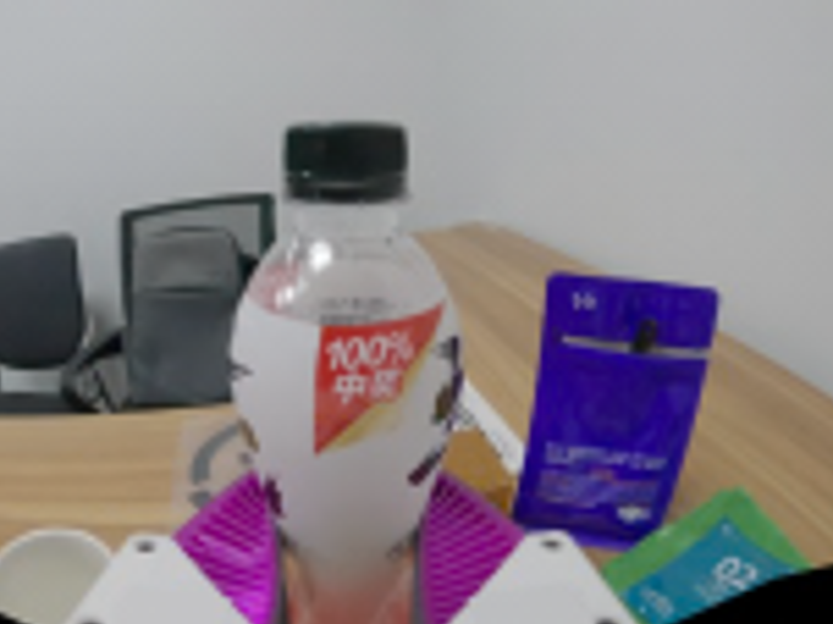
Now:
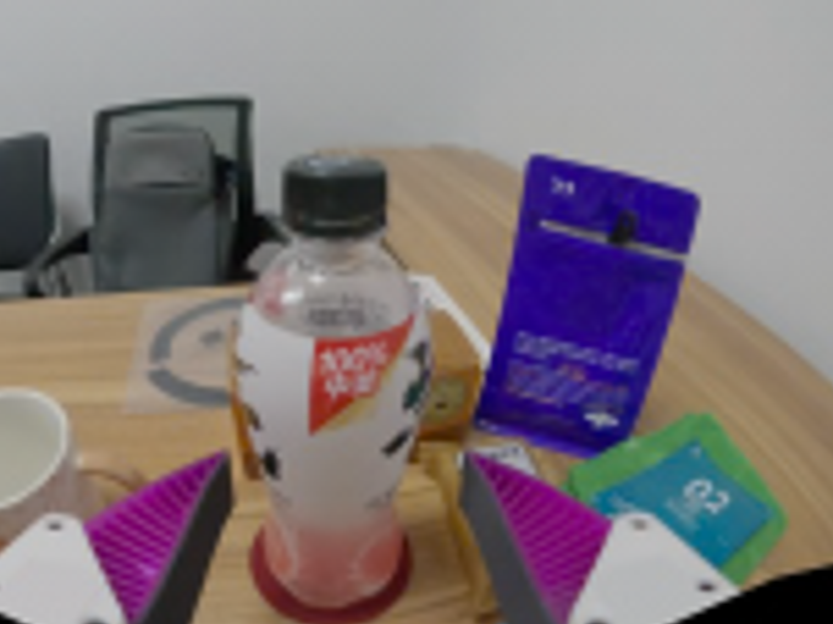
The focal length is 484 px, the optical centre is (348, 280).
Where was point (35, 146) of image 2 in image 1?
[62, 246]
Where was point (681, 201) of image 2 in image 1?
[701, 299]
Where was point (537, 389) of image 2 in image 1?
[569, 493]
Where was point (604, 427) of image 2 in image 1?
[636, 521]
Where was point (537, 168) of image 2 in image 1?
[558, 286]
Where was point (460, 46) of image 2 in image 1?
[474, 122]
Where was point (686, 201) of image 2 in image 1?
[707, 298]
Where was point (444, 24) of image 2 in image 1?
[455, 101]
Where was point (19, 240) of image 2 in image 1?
[52, 340]
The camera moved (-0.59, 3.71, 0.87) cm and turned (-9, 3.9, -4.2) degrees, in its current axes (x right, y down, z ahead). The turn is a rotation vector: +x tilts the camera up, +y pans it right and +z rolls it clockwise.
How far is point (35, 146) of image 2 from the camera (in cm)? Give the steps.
In image 1: (62, 246)
Lens distortion: too large to triangulate
Depth by eye ≈ 111.7 cm
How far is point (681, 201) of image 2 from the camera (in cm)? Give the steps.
In image 1: (701, 299)
Lens distortion: too large to triangulate
Depth by eye ≈ 24.4 cm
